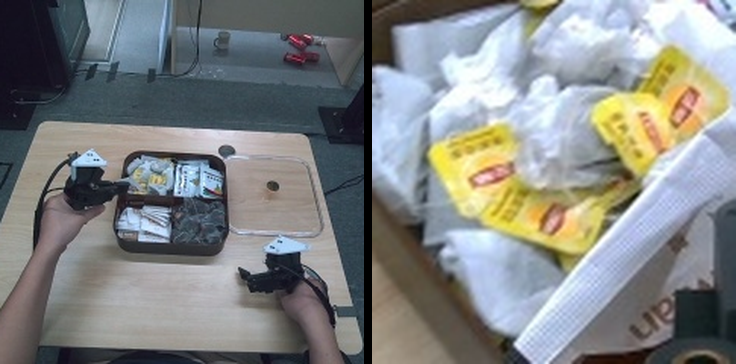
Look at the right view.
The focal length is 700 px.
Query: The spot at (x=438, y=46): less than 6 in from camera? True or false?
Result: false
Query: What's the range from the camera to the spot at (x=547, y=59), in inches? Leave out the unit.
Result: 8.7
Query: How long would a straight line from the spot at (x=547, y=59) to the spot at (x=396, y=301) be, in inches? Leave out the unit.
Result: 3.5
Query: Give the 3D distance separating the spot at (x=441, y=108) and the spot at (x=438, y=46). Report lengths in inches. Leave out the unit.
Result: 0.8
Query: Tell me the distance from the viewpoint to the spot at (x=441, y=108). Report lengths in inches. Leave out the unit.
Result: 9.3
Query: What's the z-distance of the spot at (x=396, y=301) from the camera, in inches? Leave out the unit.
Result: 9.3
